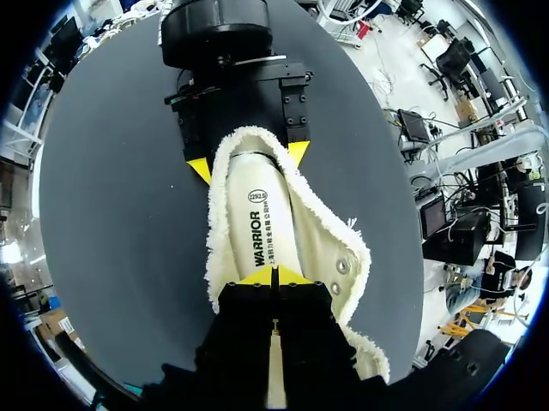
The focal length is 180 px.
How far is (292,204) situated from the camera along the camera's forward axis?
141 mm

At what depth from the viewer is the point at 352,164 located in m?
0.204

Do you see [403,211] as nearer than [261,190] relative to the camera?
No

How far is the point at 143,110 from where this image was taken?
16.9 cm

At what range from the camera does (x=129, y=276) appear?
152mm

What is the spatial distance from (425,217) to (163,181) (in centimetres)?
109.7

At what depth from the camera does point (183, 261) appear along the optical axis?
167 millimetres

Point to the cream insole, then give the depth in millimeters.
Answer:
[257, 232], 132 millimeters

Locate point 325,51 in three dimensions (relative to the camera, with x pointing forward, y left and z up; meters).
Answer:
(0.219, -0.083, 0.253)

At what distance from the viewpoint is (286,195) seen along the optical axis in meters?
0.142

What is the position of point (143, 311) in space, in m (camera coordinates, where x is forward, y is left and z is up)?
(0.151, 0.167, -0.139)

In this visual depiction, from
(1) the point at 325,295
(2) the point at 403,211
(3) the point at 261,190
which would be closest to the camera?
(1) the point at 325,295

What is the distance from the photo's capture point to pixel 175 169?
173 millimetres

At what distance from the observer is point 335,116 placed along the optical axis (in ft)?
0.678

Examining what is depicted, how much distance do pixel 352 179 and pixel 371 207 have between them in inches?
1.75

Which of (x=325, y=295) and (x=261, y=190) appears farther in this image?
(x=261, y=190)

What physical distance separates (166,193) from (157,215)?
0.088ft

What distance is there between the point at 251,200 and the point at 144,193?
0.133 metres
